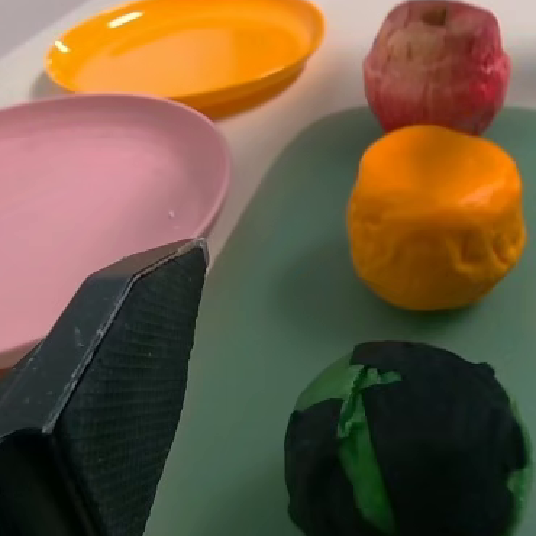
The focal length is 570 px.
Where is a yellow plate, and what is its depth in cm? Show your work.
Location: (189, 44)
Endpoints: (47, 52), (313, 52)
Apparent size = 313 − 47 = 266 px
Real size ≈ 19.2 cm
Depth = focal length × real size ÷ apparent size = 570 × 19.2 ÷ 266 = 41.1 cm
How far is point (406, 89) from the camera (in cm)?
27.0
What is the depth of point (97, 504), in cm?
6.2
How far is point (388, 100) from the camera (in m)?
0.277
